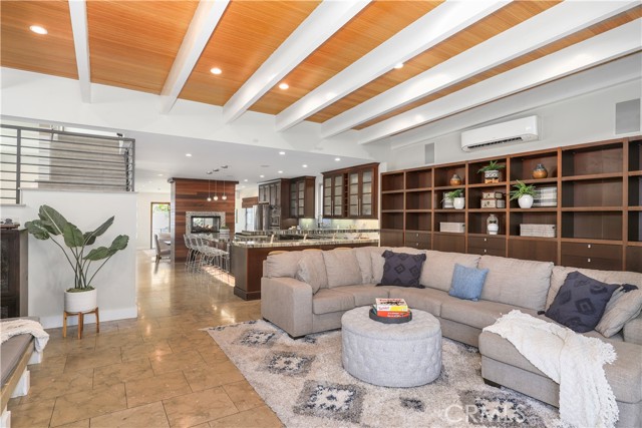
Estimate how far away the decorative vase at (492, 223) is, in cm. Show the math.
Edges: (492, 213), (492, 235)
True size: about 33.2 cm
Size in the image = 235 - 213 = 22 px
Focal length: about 340 px
Depth = focal length * true size / size in the image = 340 * 33.2 / 22 = 513.1 cm
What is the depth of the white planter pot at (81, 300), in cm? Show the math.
Edges: (64, 300), (97, 300)
True size: about 37.6 cm
Size in the image = 97 - 64 = 33 px
Depth = focal length * true size / size in the image = 340 * 37.6 / 33 = 387.4 cm
